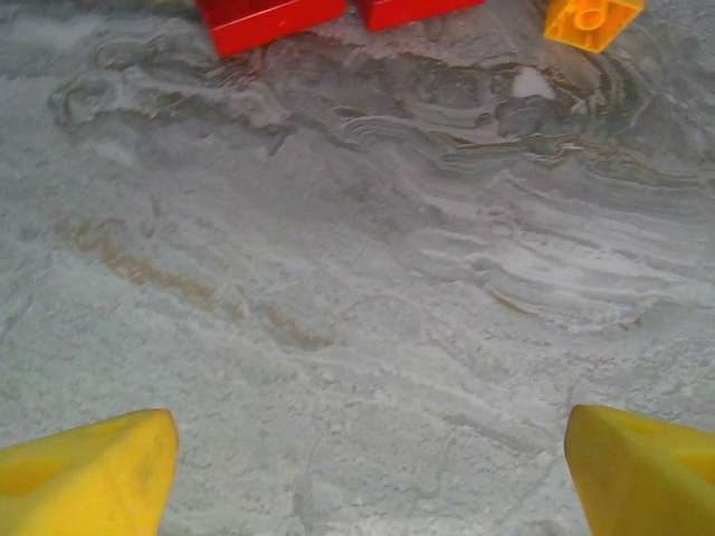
Prompt: Estimate how far the small red plastic brick at (241, 25) sits to the left or right of the gripper tips. No need to be exact.
Response: 2 inches to the left

Prompt: In the gripper's own frame, what's the up/down move from the current aim to the small red plastic brick at (241, 25)? No need to be exact.
Response: 3 inches up

Prompt: Distance the end effector must still advance to draw level with the small red plastic brick at (241, 25)? No need to be exact.
Response: About 6 inches

